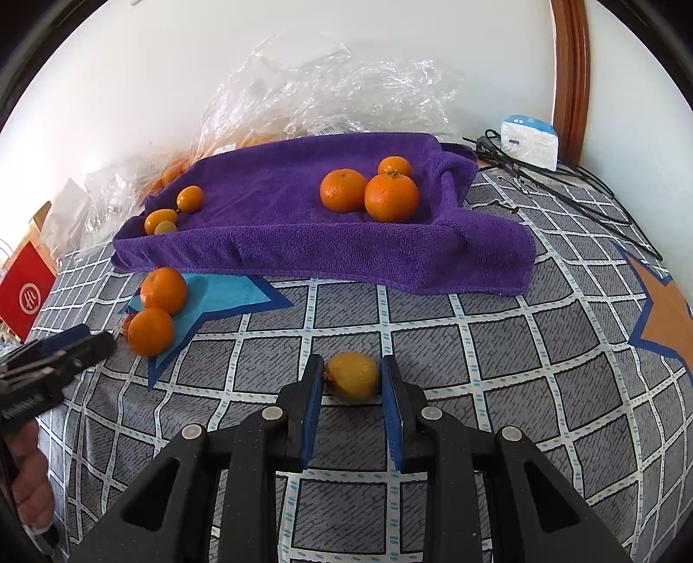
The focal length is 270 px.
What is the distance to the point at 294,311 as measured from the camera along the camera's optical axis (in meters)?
0.157

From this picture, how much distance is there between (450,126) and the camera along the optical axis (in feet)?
1.054

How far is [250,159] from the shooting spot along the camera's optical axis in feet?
1.006

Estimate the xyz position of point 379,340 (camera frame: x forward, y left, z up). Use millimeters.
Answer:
(136, -14, -24)

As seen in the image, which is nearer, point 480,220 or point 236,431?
point 236,431

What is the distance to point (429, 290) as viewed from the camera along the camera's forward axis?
0.496ft

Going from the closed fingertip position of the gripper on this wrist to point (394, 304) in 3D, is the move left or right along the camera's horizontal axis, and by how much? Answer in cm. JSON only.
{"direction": "right", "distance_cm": 2.3}

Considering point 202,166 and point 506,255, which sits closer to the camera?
point 506,255

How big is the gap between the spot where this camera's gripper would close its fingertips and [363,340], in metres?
0.016

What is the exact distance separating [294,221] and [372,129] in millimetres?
199

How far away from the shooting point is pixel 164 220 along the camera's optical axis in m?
0.225

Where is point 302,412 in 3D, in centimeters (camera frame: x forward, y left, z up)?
(7.8, 1.6, -3.8)

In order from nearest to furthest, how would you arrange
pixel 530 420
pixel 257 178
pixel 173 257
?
pixel 530 420, pixel 173 257, pixel 257 178

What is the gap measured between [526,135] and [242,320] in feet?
1.315

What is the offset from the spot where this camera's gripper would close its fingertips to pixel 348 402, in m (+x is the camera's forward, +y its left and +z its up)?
(-0.018, 0.003, -0.011)

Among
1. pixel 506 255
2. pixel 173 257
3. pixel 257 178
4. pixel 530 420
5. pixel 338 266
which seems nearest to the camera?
pixel 530 420

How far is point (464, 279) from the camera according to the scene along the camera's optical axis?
0.145 m

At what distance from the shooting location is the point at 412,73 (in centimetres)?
26.0

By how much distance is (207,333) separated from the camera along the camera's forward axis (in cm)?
15.3

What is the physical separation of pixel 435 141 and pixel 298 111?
0.241 metres

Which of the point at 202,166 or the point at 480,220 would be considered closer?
the point at 480,220

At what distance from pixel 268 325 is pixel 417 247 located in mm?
96

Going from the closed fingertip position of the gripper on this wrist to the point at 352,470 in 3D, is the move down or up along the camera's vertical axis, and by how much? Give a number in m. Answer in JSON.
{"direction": "down", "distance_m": 0.037}

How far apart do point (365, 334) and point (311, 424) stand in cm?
6.7

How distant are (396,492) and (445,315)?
0.095 m

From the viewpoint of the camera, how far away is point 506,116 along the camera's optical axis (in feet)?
1.185

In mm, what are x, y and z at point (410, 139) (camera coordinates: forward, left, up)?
(261, -67, 176)
